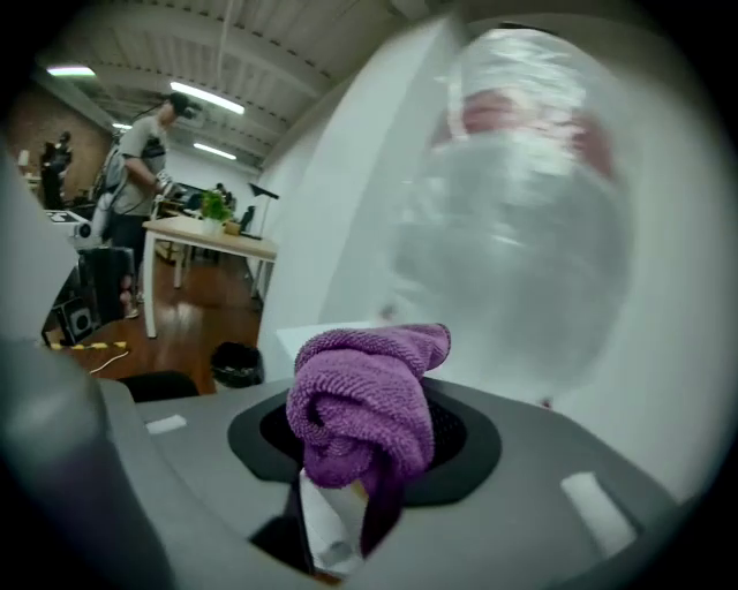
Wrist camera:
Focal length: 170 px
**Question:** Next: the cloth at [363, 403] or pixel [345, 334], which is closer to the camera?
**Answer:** the cloth at [363, 403]

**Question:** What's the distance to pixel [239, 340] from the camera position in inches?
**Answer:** 50.0 inches

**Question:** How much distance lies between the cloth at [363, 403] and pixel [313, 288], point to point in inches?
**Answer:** 19.3 inches

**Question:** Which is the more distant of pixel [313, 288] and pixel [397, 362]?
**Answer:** pixel [313, 288]

